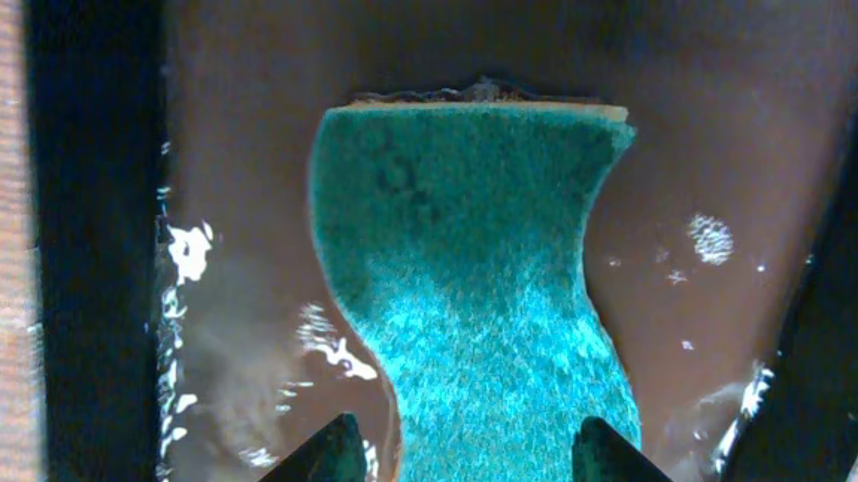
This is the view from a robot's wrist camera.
Operator: sideways move needed to align with the sponge @ column 481, row 255?
Robot: Right by 4 mm
Operator: Wrist camera view: which way, up or down, to aim the gripper at the sponge @ column 481, row 255?
Robot: Up
Operator: how far ahead along the gripper direction is the sponge @ column 481, row 255
Robot: 47 mm
